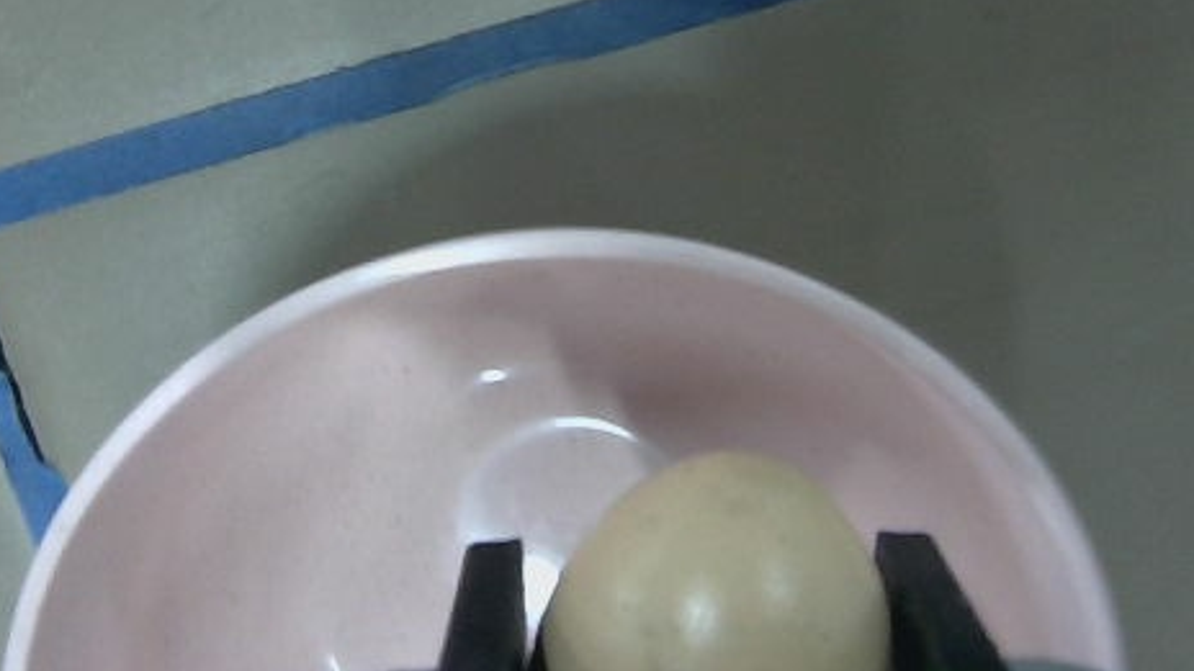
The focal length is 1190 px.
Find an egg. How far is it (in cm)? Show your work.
Location: (714, 631)
Edges: (544, 624), (886, 624)
Apparent span = 886 - 544 = 342 px
Real span: about 4.0 cm
Depth = focal length * real span / apparent span = 1190 * 4.0 / 342 = 13.9 cm
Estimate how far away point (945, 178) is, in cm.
21.6
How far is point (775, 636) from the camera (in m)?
0.131
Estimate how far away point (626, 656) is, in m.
0.131
